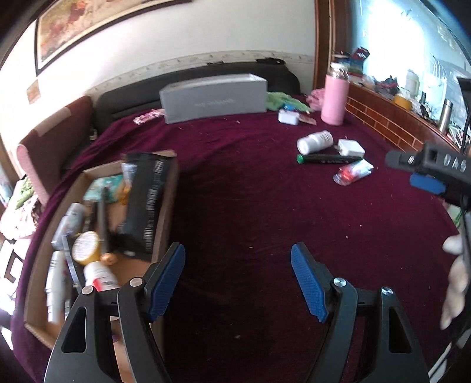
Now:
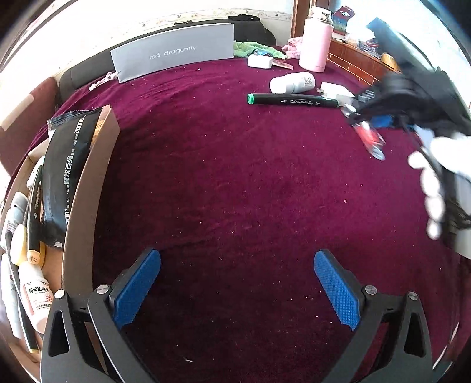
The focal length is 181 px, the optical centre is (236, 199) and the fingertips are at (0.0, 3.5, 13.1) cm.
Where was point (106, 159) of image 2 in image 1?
[172, 195]
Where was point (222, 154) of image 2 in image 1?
[263, 201]
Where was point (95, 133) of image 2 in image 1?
[169, 174]
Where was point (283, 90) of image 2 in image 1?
[307, 150]
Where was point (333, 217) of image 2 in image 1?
[338, 248]
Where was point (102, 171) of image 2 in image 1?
[170, 204]
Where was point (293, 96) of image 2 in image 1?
[316, 156]
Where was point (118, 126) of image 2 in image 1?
[179, 169]
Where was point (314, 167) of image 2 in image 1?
[328, 213]
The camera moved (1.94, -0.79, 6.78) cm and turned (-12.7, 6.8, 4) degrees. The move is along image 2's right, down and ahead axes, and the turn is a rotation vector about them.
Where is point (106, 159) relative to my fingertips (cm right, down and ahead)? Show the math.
Same point in image 1: (172, 195)
Lens distortion: too large to triangulate
Depth by eye ≈ 15.0 cm
Right of the camera ≈ -13.6 cm
Down from the camera ≈ -4.2 cm
Offset = (right, down, depth) - fingertips = (-13.6, -4.2, 15.0) - (0.0, 3.5, 13.1) = (-13.6, -7.7, 1.9) cm
If I closed now, would that point be between the fingertips? no
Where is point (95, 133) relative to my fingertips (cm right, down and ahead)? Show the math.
Same point in image 1: (169, 174)
Lens distortion: too large to triangulate
Depth by eye ≈ 12.9 cm
Right of the camera ≈ -13.9 cm
Down from the camera ≈ -6.5 cm
Offset = (right, down, depth) - fingertips = (-13.9, -6.5, 12.9) - (0.0, 3.5, 13.1) = (-13.9, -10.0, -0.2) cm
If I closed now, would that point be between the fingertips? no
